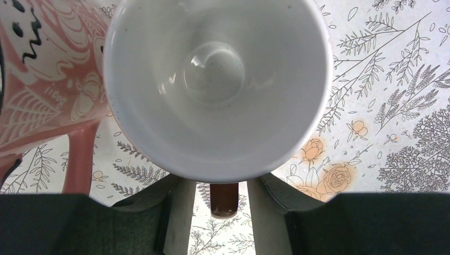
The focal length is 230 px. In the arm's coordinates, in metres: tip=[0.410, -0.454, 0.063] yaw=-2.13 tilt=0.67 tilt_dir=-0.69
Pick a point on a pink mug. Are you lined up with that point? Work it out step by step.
Pink mug: at (53, 104)
Going straight down, the gripper lands at: (222, 158)
Error right in the picture ≈ -0.069 m
Error up in the picture ≈ 0.041 m
Picture right, in the arm's axes = (cos(yaw), sin(yaw)) = (cos(-2.13), sin(-2.13)) = (-0.531, -0.848)
Picture up, in the arm's axes = (-sin(yaw), cos(yaw)) = (0.848, -0.531)
Move = error right · picture right + error up · picture up = -0.069 · (-0.531, -0.848) + 0.041 · (0.848, -0.531) = (0.071, 0.037) m
Target = tip + move = (0.410, -0.454) + (0.071, 0.037) = (0.481, -0.417) m
Length of the move = √(0.071² + 0.037²) = 0.080 m
Lined up (within 0.02 m)? 0.080 ≥ 0.02, so no
